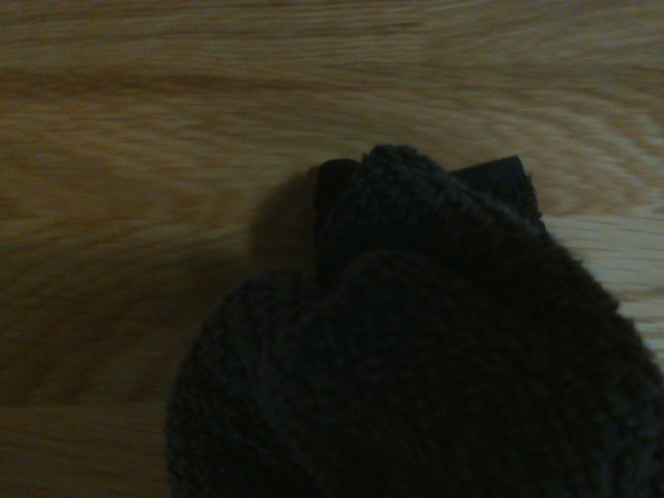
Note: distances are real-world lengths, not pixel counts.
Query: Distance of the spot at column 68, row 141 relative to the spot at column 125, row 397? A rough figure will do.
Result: 0.08 metres
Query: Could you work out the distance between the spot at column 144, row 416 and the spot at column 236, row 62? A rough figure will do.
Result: 0.11 metres
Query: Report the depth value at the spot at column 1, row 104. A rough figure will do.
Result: 0.20 metres
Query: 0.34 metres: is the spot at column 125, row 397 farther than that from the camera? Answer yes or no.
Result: No
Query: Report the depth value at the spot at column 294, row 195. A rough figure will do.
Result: 0.20 metres
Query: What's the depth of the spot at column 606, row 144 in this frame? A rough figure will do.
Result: 0.20 metres
